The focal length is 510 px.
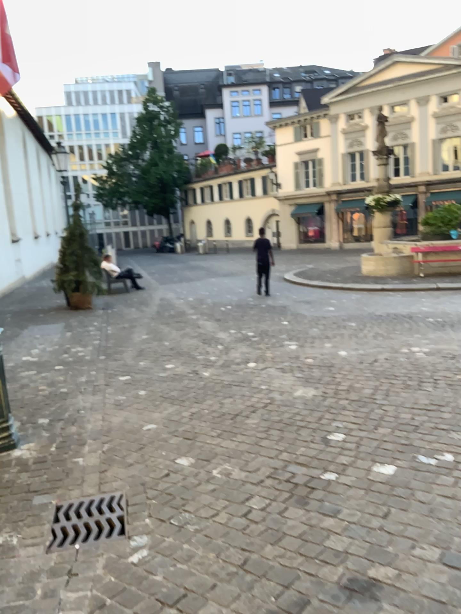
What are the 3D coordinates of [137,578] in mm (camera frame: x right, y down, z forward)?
(-377, 1131, 2094)

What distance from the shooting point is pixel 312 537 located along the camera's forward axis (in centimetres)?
232

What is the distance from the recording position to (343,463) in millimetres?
3068

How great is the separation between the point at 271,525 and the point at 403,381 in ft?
8.46

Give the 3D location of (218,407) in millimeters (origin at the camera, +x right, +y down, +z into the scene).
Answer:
(-91, 892, 4266)

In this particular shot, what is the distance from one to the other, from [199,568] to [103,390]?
306cm

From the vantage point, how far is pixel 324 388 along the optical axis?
4.58 meters

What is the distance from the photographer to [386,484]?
2.76 m

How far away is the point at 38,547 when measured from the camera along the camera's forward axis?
2395 millimetres

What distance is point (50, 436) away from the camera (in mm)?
3869

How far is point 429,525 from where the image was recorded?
92.5 inches

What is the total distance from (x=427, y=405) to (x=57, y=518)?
9.05 feet

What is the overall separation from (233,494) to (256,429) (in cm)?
98

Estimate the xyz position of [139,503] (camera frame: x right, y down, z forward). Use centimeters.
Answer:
(-48, 108, 274)

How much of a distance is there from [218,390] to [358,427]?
4.90 feet

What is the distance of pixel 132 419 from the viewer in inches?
163

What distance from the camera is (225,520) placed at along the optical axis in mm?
2504
